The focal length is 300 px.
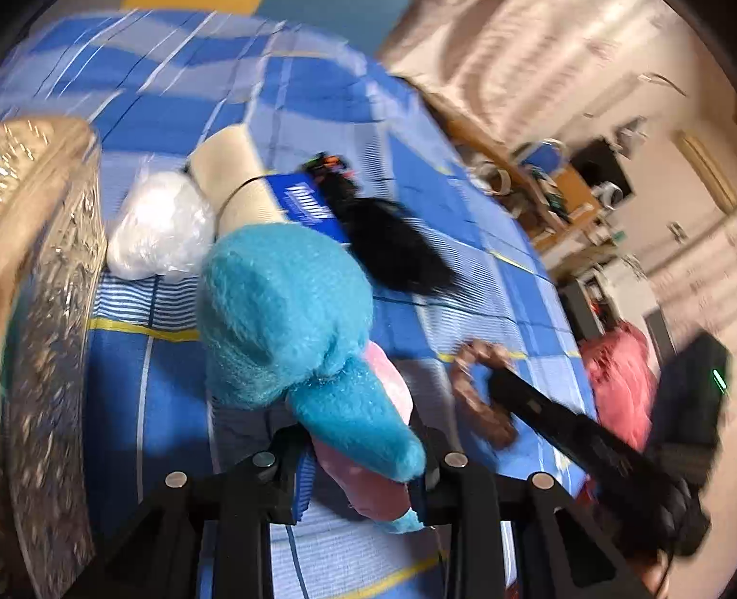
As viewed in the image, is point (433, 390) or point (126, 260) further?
point (433, 390)

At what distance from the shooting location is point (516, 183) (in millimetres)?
1000

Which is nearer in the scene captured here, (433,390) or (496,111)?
(433,390)

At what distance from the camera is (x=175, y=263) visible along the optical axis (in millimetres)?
131

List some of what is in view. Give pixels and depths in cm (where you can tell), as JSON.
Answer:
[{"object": "plush toy", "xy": [289, 321], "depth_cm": 6.8}, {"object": "gold embossed box", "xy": [35, 278]}]

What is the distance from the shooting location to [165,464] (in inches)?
3.63

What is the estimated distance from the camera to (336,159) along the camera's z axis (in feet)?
0.802

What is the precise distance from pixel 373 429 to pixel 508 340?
0.284m

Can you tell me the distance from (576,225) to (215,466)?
7.071ft

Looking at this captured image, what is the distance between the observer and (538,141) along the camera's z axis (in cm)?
142.3

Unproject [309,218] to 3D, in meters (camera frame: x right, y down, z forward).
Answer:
(-0.039, -0.054, 0.190)

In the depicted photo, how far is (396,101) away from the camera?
42.3 centimetres

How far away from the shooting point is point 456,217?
1.254ft

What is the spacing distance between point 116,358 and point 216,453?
6.8 cm

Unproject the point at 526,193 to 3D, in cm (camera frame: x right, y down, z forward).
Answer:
(88.8, -61.5, 141.8)

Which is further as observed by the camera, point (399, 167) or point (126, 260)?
point (399, 167)

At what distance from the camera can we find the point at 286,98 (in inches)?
12.81

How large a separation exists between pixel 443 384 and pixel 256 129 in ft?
0.970
